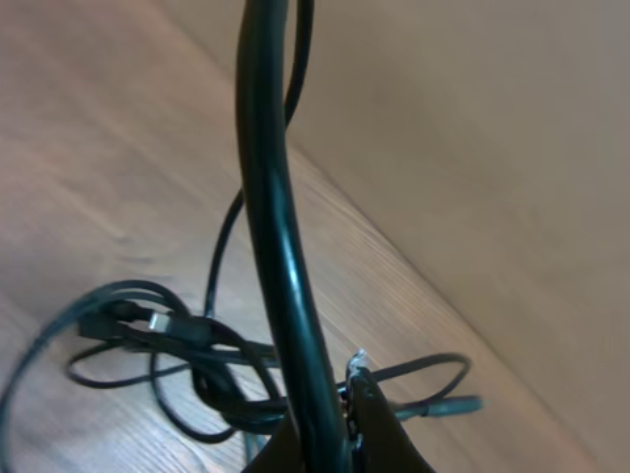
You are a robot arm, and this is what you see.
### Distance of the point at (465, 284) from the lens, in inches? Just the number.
24.4

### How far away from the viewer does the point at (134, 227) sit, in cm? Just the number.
50.3

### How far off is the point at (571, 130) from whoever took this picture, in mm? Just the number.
377

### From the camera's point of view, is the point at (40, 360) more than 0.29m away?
yes

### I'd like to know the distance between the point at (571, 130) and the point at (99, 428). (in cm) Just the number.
54.1

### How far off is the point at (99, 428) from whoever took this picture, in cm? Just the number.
43.9

